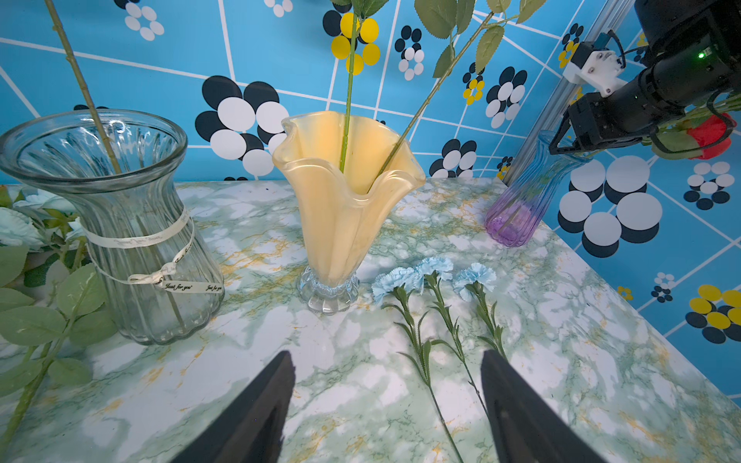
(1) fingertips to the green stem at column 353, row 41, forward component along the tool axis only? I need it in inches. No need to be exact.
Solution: approximately 11 in
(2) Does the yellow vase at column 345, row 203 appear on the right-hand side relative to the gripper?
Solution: no
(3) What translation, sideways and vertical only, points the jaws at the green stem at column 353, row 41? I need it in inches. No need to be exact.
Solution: left: 1 in, then up: 5 in
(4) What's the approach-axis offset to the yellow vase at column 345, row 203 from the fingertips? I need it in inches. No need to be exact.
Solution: approximately 5 in
